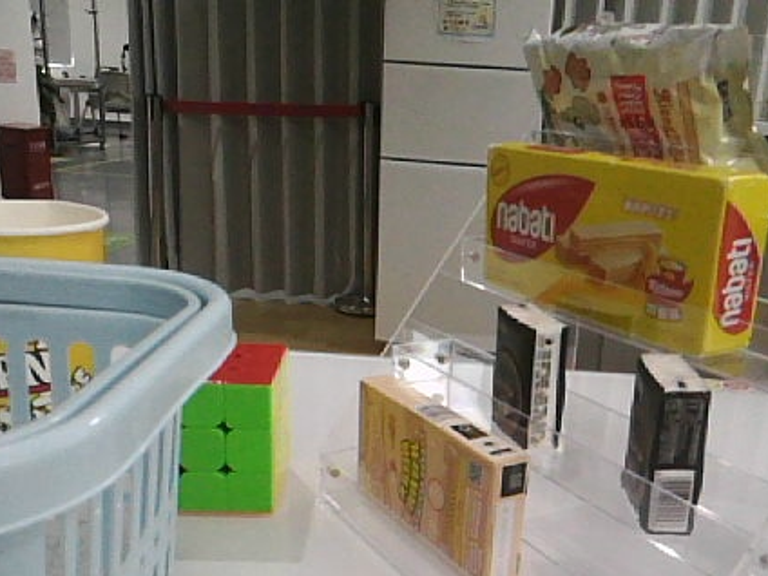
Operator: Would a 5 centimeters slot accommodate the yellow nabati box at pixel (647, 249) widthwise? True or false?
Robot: False
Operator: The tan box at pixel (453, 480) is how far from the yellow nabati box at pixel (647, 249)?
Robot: About 16.5 centimeters, straight-line.
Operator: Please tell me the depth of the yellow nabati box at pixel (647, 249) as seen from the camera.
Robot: I'd say 47.6 centimeters.
